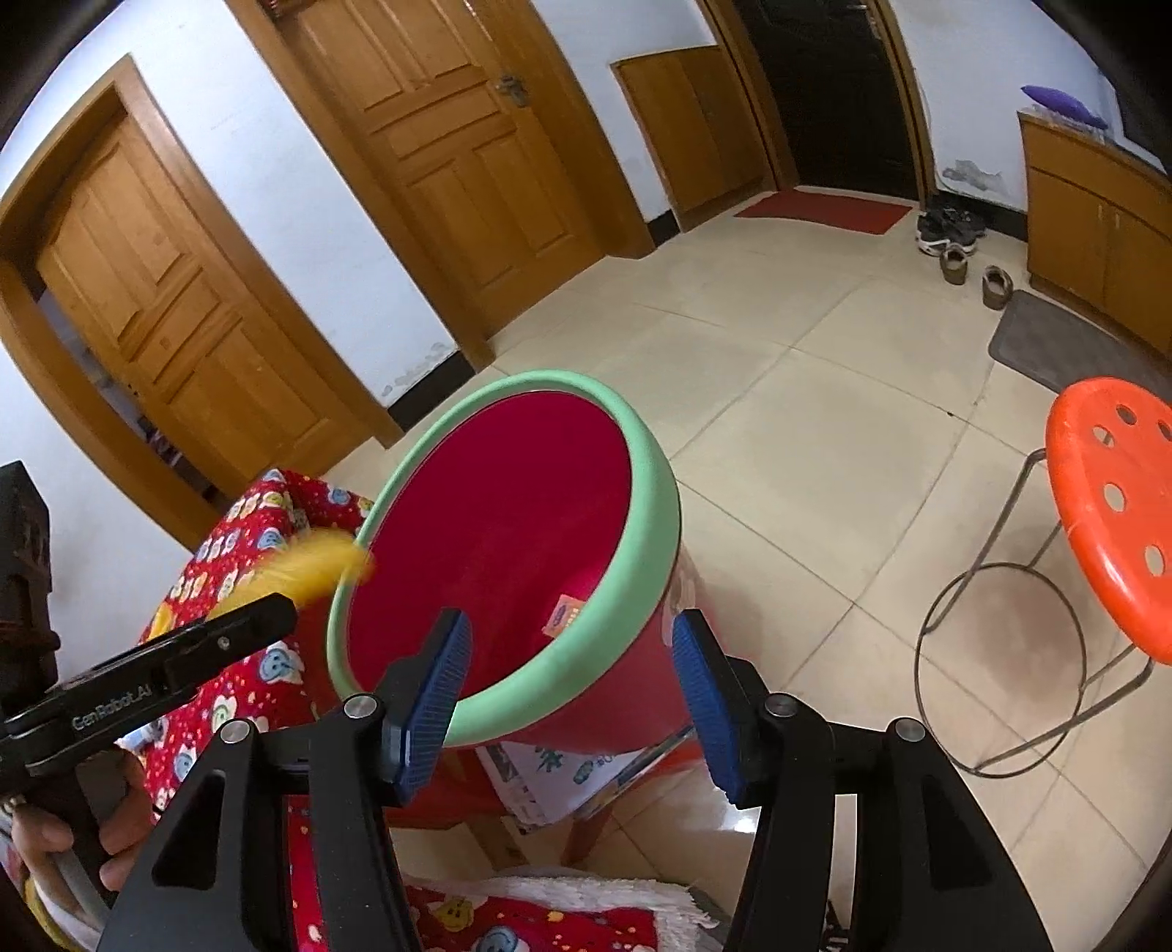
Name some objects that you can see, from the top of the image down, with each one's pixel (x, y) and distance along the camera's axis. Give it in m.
- red doormat: [851, 213]; 1.385 m
- red bucket: [540, 507]; 0.391 m
- red patterned cloth: [277, 686]; 0.211 m

